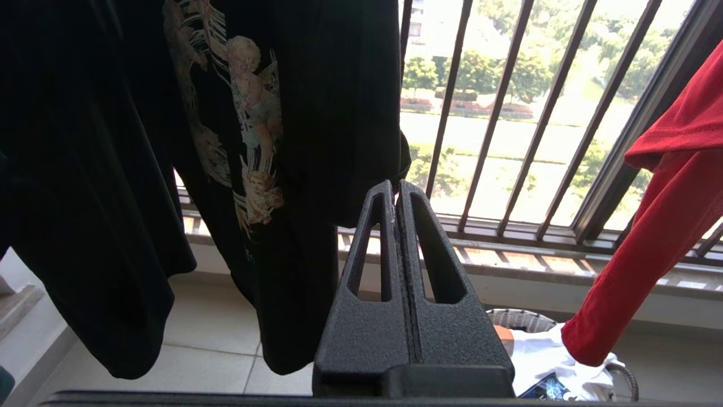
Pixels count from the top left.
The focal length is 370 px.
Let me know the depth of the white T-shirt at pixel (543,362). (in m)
around 0.87 m

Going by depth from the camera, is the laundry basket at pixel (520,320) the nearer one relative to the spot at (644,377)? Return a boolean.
true

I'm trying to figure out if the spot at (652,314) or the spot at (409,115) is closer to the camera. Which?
the spot at (409,115)

